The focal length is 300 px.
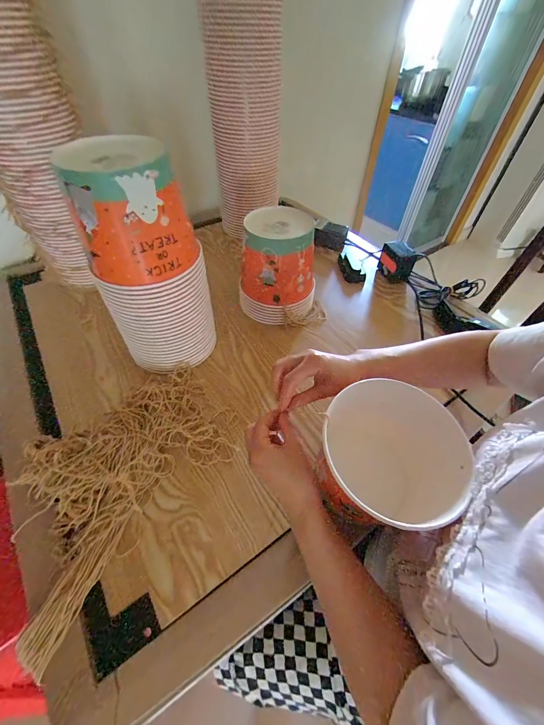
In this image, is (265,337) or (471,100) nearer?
(265,337)

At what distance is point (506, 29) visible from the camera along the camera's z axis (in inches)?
61.57

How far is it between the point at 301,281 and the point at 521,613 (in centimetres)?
51.3

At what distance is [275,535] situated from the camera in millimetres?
381

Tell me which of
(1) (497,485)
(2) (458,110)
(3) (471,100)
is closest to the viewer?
(1) (497,485)

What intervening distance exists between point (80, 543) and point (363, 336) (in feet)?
1.88

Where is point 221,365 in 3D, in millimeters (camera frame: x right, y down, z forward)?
(-94, 5, 553)

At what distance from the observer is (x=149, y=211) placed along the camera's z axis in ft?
1.15

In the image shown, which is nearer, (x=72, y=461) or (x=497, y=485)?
(x=497, y=485)

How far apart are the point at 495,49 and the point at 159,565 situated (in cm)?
266.4

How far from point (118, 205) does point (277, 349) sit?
13.49 inches

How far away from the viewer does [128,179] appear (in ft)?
1.05

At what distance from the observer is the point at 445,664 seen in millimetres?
217

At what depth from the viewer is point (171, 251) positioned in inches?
15.38

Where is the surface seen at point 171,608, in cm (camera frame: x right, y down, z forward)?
(-11.4, 27.8, 33.4)

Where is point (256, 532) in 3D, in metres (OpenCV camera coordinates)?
(-0.020, 0.220, 0.382)

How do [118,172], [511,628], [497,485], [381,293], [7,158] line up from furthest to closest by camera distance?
1. [381,293]
2. [7,158]
3. [118,172]
4. [497,485]
5. [511,628]

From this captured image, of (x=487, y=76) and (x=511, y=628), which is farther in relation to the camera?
(x=487, y=76)

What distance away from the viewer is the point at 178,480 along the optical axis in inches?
16.38

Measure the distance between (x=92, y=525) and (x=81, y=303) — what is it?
1.607 ft

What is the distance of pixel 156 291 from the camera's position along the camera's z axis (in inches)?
18.83

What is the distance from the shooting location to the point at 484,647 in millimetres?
199

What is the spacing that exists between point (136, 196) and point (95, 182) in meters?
0.04
